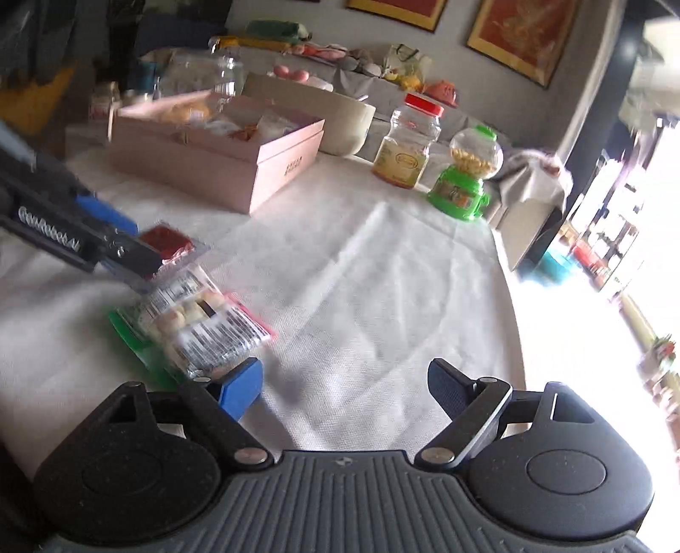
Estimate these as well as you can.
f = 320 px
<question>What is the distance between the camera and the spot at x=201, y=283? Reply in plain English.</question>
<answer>It's 169 mm away.</answer>
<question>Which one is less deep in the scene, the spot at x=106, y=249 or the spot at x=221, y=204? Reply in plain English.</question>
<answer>The spot at x=106, y=249 is closer to the camera.</answer>
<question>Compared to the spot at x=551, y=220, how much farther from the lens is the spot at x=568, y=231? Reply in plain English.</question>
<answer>1720 mm behind.</answer>
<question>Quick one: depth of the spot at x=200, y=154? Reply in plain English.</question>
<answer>Somewhere near 253 mm.</answer>
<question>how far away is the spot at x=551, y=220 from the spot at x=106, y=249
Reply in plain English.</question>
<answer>Roughly 1815 mm.</answer>
